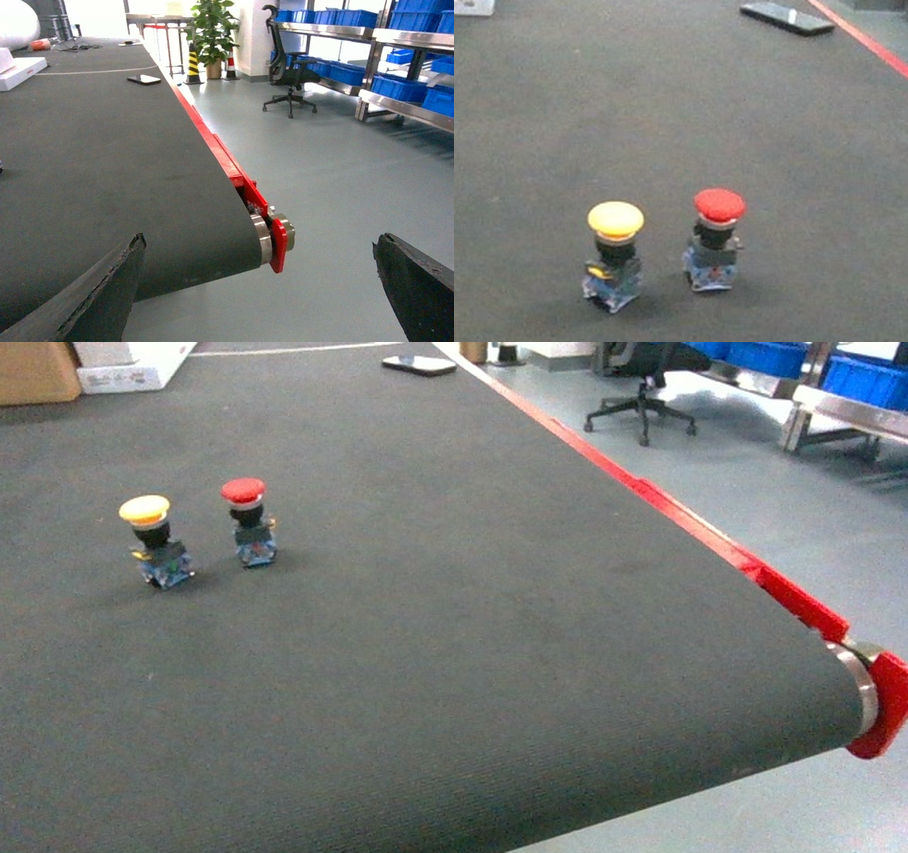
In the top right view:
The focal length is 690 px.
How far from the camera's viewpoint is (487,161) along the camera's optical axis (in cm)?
72.5

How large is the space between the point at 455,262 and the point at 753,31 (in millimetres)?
782

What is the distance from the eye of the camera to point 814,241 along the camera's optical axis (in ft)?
2.104

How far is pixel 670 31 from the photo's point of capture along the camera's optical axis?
116.7cm

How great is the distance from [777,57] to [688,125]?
32.0cm

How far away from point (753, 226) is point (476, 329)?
10.92 inches

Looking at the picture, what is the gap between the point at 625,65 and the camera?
1.012 meters

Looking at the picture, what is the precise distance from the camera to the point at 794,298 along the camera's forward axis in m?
0.558

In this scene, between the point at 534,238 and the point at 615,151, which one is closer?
the point at 534,238

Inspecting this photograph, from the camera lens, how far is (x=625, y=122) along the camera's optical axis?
0.845 metres

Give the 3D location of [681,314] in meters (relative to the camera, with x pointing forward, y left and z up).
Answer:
(0.524, -0.001, -0.110)

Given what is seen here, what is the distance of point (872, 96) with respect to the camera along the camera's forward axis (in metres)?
1.001

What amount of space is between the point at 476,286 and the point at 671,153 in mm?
311

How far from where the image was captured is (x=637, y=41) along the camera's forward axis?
1108 mm

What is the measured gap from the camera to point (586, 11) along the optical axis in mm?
1231

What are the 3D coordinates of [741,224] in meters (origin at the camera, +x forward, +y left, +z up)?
(0.651, -0.057, -0.051)

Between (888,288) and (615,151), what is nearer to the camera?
(888,288)

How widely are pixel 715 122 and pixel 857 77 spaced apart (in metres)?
0.301

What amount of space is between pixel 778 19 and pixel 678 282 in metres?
0.790

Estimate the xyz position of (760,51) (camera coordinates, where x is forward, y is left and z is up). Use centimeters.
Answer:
(112.1, -12.4, 18.3)
